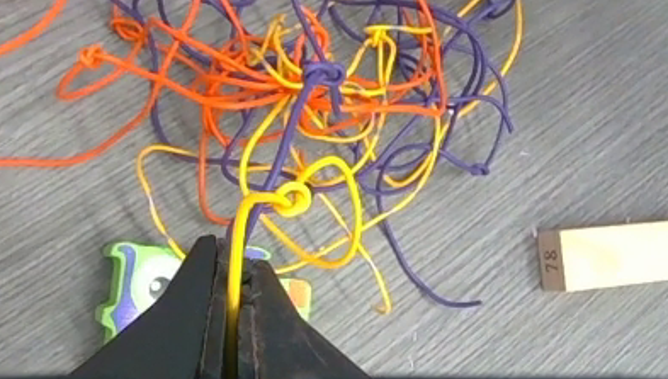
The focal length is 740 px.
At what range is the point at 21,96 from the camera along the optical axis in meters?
0.24

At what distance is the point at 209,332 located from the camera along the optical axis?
0.10 m

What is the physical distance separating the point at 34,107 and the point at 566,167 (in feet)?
0.72

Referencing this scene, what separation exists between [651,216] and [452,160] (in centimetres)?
10.4

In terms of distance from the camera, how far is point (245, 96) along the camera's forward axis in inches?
10.34

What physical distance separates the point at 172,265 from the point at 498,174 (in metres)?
0.15

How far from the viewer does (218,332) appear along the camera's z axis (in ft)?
0.32

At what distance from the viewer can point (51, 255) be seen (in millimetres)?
236

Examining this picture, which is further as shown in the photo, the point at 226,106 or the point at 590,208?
the point at 590,208

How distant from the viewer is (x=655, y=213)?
343 mm

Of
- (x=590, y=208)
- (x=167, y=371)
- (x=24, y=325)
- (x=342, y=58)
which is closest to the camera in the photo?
(x=167, y=371)

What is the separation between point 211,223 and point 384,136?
7.8 centimetres

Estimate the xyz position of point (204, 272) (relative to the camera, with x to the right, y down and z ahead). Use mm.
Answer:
(-22, 14, 122)

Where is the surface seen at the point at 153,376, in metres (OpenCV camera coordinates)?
(-0.020, 0.021, 0.080)

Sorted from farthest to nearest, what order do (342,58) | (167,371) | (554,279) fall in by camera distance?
(554,279) > (342,58) > (167,371)

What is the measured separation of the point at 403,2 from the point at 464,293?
0.12 m

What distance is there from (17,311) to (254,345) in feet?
0.55

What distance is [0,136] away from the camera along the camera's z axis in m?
0.23

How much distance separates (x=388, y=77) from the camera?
0.29 meters

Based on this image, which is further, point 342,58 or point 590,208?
point 590,208

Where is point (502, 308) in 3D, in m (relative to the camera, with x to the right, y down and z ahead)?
(0.066, 0.048, 0.306)

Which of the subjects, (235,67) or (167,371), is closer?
(167,371)

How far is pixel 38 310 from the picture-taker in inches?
9.16
